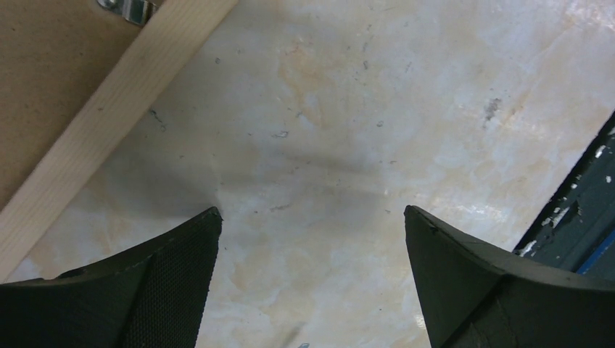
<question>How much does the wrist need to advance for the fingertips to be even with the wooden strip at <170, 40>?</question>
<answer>2.2 centimetres</answer>
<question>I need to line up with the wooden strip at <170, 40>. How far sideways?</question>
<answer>4.9 centimetres to the left</answer>
